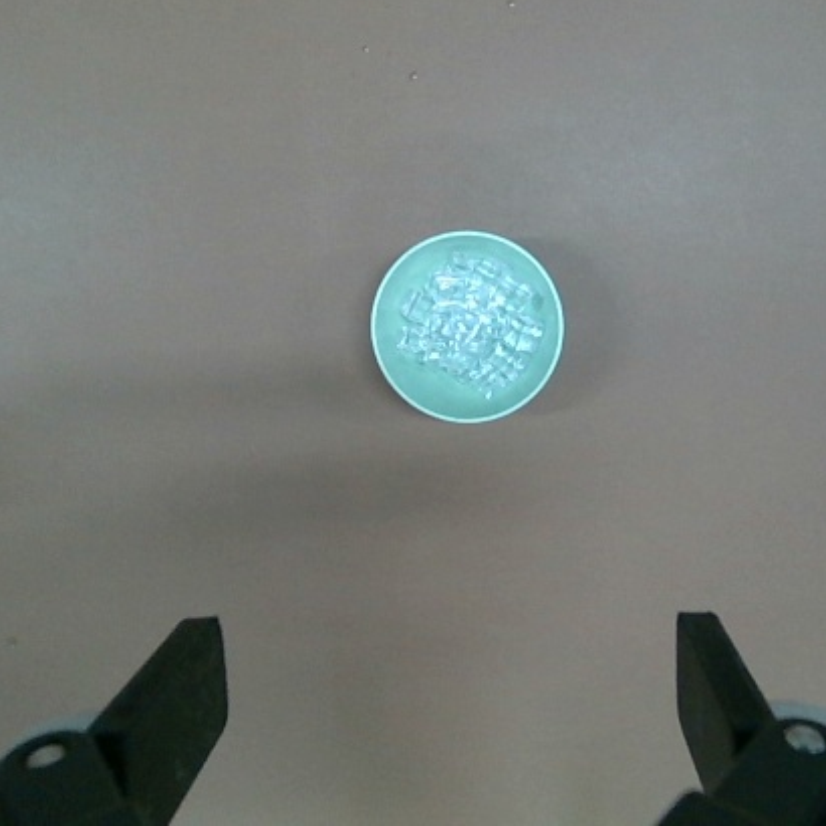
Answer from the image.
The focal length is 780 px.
> Checking: how far is the green bowl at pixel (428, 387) from my camera right now?
[A] 31.2 centimeters
[B] 17.0 centimeters
[C] 57.4 centimeters
[C] 57.4 centimeters
> To get my fingers lined up with the green bowl, which way and how far do I move sideways?
[A] 4.0 centimeters to the left
[B] 4.0 centimeters to the right
[A] 4.0 centimeters to the left
